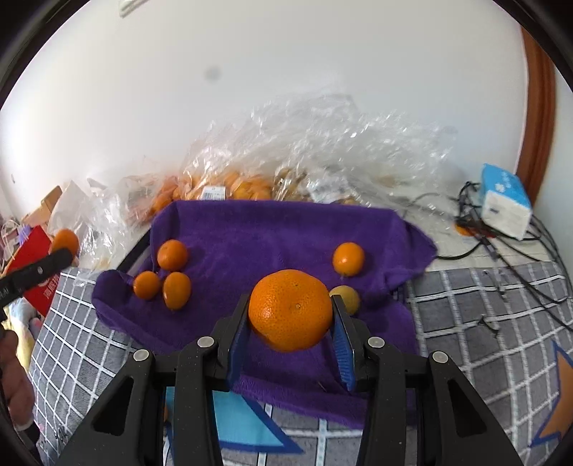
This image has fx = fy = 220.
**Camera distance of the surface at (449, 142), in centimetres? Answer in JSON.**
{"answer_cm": 24.3}

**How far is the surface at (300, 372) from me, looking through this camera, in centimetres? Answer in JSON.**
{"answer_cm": 15.1}

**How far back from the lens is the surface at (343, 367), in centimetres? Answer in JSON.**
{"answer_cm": 7.4}

